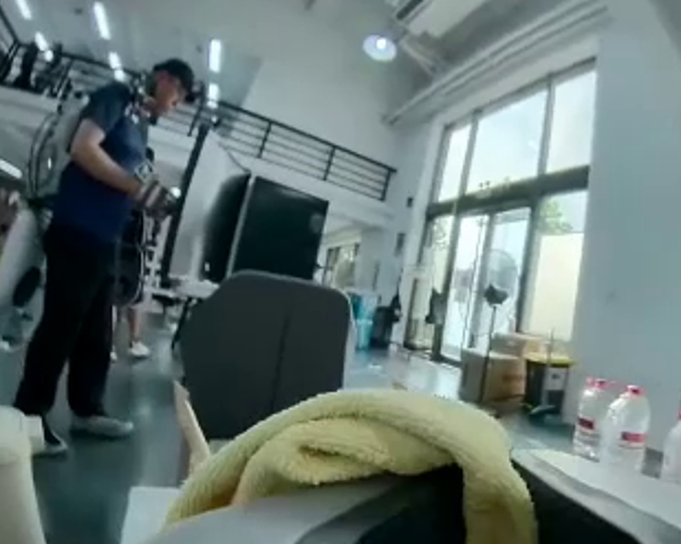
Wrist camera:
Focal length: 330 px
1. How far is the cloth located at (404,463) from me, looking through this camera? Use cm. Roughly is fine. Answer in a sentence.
In camera coordinates, the cloth located at (404,463) has a depth of 7 centimetres.
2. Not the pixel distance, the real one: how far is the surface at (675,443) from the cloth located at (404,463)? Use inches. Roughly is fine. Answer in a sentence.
The vector from the surface at (675,443) to the cloth located at (404,463) has a length of 87 inches.
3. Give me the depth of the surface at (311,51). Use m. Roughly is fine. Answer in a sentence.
Looking through the camera, the surface at (311,51) is about 6.11 metres away.
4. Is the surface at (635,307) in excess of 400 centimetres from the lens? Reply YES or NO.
NO
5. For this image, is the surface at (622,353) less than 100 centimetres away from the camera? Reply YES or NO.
NO
